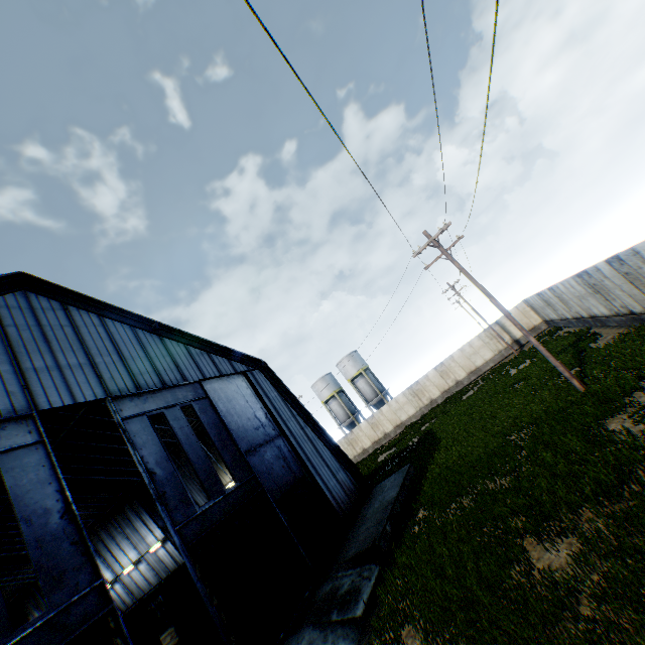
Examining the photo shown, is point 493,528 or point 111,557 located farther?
point 111,557

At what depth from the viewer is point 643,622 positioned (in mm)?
4777

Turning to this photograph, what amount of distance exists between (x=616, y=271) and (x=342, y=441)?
118 ft

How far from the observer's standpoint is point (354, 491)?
793 inches

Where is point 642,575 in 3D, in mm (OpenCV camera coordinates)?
(5054, 4003, 5094)

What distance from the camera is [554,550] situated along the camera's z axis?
726 cm

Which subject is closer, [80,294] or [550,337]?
[80,294]

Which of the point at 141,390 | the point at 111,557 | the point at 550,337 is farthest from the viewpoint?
the point at 111,557

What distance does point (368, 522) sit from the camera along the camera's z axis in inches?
624

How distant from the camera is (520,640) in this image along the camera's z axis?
18.9 ft

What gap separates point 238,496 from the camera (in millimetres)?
13688

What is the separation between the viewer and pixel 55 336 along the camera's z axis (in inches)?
505

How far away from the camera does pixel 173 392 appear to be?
14961mm

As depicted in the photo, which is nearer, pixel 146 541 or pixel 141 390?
pixel 141 390

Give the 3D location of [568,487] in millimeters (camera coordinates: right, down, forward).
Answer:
(6393, 4275, 8367)

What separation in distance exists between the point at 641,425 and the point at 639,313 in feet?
27.7

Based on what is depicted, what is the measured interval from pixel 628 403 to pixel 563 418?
241cm

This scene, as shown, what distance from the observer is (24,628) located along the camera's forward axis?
289 inches

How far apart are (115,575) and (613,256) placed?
43.4 m

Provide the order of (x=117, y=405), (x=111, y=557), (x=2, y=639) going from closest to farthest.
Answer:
(x=2, y=639) < (x=117, y=405) < (x=111, y=557)

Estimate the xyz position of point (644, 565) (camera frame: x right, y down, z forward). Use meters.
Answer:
(5.31, 4.01, 5.32)

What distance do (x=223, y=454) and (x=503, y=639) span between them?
38.3 feet

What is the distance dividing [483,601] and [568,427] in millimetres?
6901
